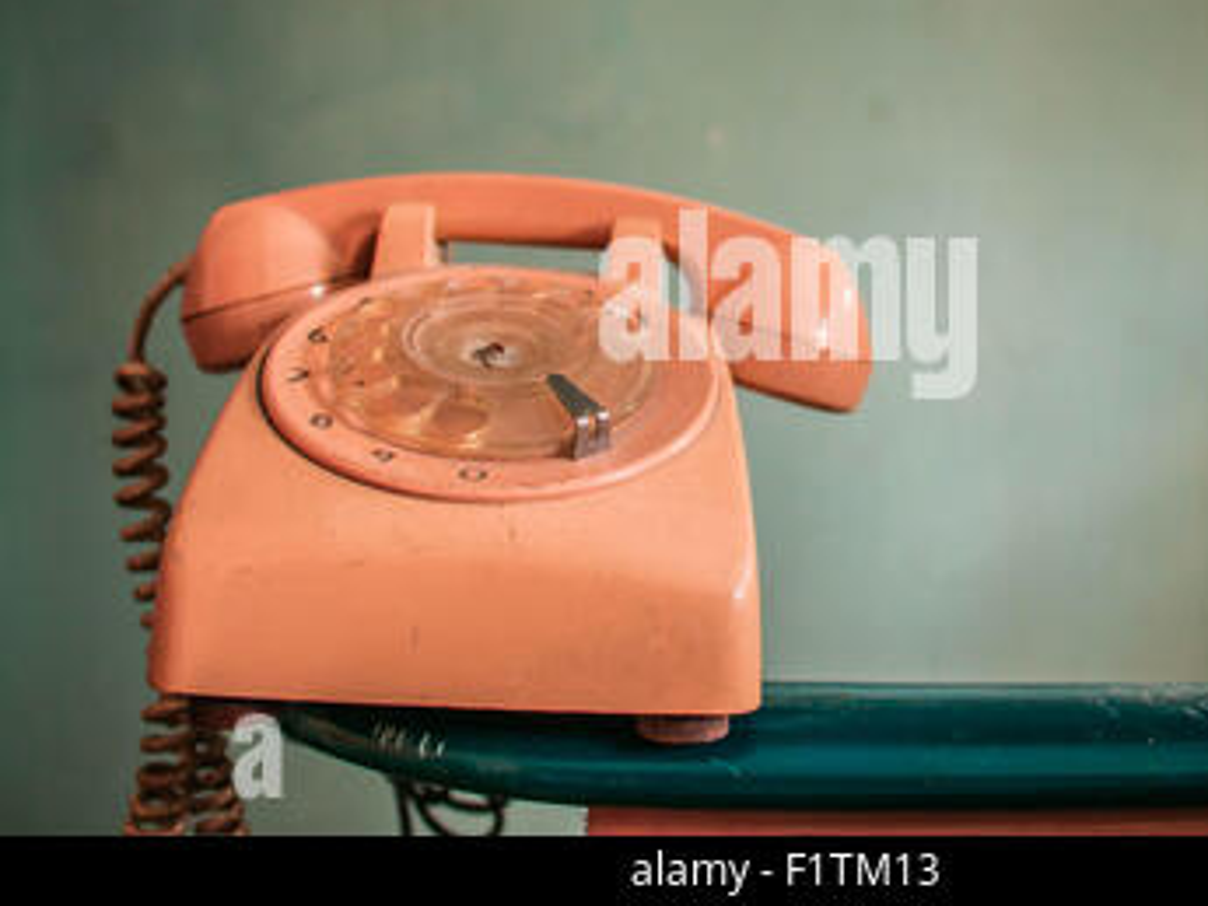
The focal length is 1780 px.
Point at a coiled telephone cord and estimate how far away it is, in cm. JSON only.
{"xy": [176, 736], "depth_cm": 61.9}
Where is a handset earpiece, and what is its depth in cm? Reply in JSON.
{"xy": [260, 278], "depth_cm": 63.8}
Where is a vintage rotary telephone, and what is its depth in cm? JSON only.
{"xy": [460, 470], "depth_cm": 50.7}
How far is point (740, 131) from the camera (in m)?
0.853
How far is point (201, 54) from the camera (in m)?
0.814
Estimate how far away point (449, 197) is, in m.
0.670
